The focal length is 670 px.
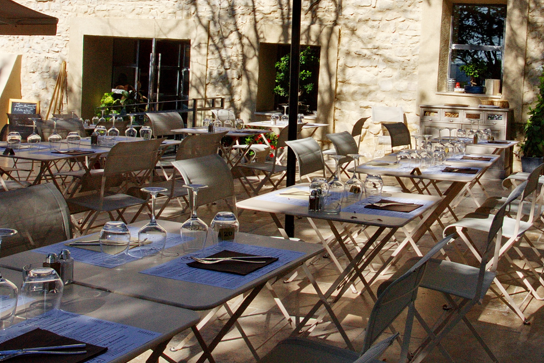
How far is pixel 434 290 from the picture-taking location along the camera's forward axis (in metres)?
3.26

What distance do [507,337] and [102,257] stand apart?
228cm

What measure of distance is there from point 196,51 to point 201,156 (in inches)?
268

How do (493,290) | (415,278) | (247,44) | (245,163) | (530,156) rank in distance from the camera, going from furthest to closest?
1. (247,44)
2. (530,156)
3. (245,163)
4. (493,290)
5. (415,278)

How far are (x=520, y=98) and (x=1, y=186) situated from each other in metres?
6.45

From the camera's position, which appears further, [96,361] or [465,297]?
[465,297]

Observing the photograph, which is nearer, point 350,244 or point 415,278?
point 415,278

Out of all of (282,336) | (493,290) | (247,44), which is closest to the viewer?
(282,336)

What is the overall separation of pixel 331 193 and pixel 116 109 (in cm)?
886

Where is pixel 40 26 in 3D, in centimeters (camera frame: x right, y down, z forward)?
(-194, -131, 568)

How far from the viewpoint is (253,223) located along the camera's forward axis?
239 inches

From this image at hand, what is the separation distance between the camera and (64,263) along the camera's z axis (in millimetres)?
2079

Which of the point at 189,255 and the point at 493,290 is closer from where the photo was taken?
the point at 189,255

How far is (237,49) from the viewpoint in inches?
407

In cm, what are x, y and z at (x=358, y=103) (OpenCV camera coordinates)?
(126, -112, 956)

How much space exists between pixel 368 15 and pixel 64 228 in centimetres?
724

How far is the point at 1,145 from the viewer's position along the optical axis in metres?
5.74

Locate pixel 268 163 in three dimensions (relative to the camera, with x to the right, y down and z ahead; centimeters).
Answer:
(-3, -19, 672)

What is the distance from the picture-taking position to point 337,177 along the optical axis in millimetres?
3668

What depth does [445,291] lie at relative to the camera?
3050 millimetres

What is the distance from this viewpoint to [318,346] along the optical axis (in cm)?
242

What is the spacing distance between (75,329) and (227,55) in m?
8.94

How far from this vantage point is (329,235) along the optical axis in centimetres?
522
